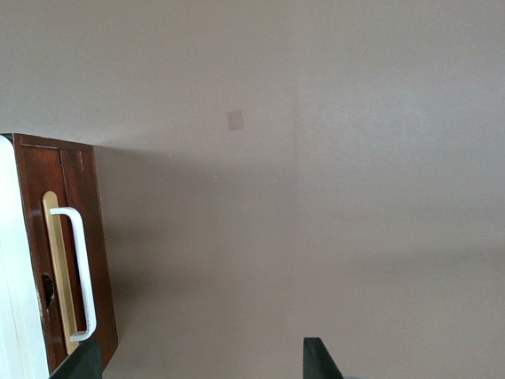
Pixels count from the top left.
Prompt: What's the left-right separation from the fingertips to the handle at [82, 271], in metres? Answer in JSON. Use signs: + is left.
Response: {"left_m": 0.163}

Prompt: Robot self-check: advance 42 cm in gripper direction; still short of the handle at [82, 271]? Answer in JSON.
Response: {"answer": false}

